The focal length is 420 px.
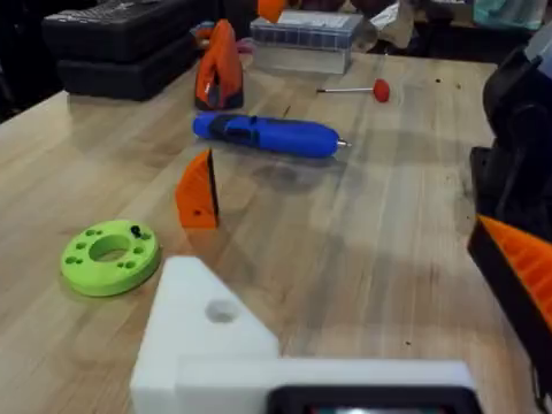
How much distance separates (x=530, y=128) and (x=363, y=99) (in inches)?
14.79

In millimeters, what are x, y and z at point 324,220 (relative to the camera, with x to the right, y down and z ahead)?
(53, 14, 458)

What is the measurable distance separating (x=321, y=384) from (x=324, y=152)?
1.501ft

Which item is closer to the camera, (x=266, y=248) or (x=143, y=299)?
(x=143, y=299)

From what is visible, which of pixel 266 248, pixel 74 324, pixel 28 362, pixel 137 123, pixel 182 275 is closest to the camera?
pixel 182 275

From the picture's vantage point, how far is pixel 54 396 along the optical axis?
0.298 meters

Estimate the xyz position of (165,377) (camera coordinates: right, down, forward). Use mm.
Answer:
(-29, 45, 110)

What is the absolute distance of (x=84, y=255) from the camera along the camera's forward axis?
38.6 cm

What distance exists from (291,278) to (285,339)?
67 mm

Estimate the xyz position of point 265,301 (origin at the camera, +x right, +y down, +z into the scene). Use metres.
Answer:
(-0.010, 0.083, 0.366)

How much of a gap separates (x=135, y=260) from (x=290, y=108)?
1.335 feet

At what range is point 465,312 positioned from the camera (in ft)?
1.165

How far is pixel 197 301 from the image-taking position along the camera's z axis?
0.134 meters

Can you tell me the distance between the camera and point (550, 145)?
384 millimetres

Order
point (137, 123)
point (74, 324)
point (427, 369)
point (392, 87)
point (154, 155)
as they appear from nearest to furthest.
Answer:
1. point (427, 369)
2. point (74, 324)
3. point (154, 155)
4. point (137, 123)
5. point (392, 87)

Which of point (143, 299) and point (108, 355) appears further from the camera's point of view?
point (143, 299)

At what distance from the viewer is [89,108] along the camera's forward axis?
2.297 ft

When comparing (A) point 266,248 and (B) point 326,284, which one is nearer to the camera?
(B) point 326,284

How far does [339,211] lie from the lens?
47.1 cm

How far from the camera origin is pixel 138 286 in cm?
38.1

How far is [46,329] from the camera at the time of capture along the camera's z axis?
344 mm

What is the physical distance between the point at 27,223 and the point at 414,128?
0.529 m

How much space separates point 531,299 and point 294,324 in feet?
0.708
